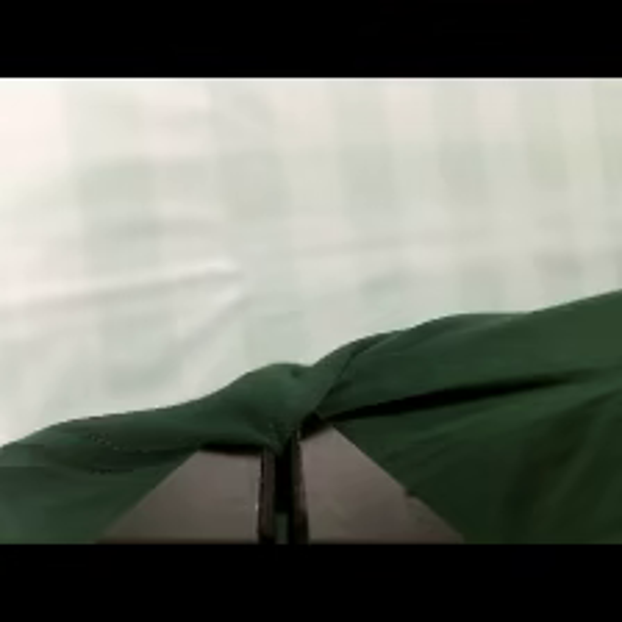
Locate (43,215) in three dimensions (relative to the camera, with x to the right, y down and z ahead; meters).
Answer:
(-0.120, -0.052, 0.324)

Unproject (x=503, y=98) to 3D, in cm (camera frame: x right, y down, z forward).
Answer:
(14.7, -15.4, 45.8)

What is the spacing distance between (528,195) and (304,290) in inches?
7.51

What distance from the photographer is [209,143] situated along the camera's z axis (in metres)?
0.364

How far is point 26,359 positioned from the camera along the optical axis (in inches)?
12.44

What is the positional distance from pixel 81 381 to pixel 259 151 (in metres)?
0.160

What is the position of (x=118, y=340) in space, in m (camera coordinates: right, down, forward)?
(-0.086, 0.009, 0.336)

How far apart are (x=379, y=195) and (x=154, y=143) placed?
140mm

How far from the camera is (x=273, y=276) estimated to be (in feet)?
1.233

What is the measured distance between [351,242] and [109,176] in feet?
0.473

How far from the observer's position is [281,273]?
378mm

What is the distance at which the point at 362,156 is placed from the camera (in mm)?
406

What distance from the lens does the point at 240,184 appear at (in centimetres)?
37.0

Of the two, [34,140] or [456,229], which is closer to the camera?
[34,140]

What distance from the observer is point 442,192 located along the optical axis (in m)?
0.431

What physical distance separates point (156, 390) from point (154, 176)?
11.2 centimetres

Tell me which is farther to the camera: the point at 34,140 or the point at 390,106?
the point at 390,106

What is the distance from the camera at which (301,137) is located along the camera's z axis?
1.274 feet

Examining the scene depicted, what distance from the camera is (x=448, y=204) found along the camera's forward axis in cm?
43.3

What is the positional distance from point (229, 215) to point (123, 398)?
114 mm
